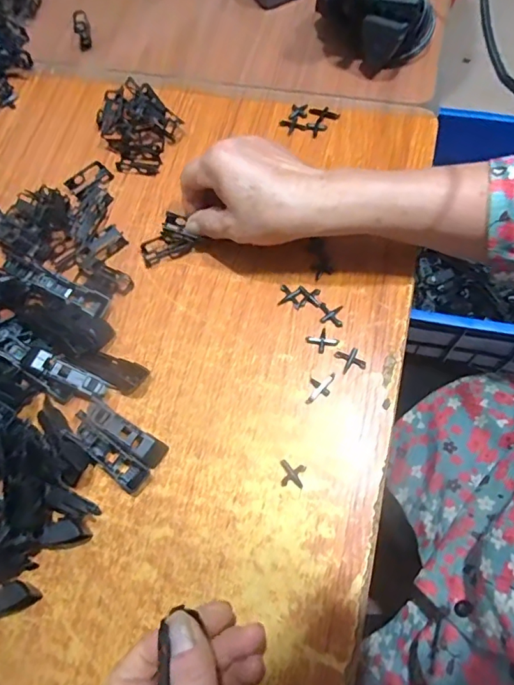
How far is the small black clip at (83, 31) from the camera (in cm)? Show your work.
Endpoints: (78, 10), (86, 51)
Actual span ≈ 4.4 cm
Span in the image = sqrt((86 - 78)^2 + (51 - 10)^2) = 42 px
Focal length ≈ 480 px
Distance from the camera = focal length * actual span / span in the image = 480 * 4.4 / 42 = 50.3 cm
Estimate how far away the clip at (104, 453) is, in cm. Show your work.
Endpoints: (76, 417), (147, 481)
Actual span ≈ 6.7 cm
Span in the image = sqrt((147 - 76)^2 + (481 - 417)^2) = 96 px
Distance from the camera = focal length * actual span / span in the image = 480 * 6.7 / 96 = 33.5 cm
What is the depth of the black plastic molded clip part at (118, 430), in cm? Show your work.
Endpoints: (87, 408), (163, 460)
Actual span ≈ 6.5 cm
Span in the image = sqrt((163 - 87)^2 + (460 - 408)^2) = 92 px
Distance from the camera = focal length * actual span / span in the image = 480 * 6.5 / 92 = 33.9 cm
